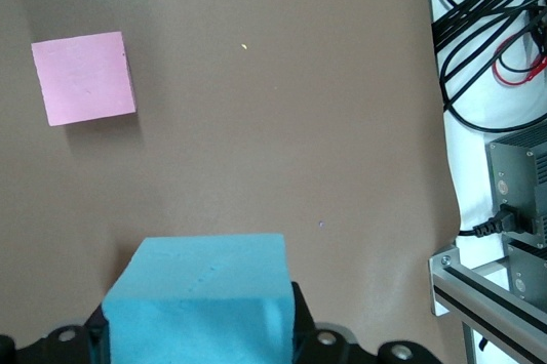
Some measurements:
In terms of distance from the camera, is the sky-blue block near (201, 317) closer or farther than the loose pink block near (84, 78)? -> Closer
Is the width of the loose pink block near (84, 78) greater than 0.03 m? True or false? -> True
To put the loose pink block near (84, 78) where the sky-blue block near (201, 317) is, should it go right or left in the photo? -> Right
Assuming the sky-blue block near (201, 317) stays put, should the loose pink block near (84, 78) be carried down or up in the picture to reach it? -> Down
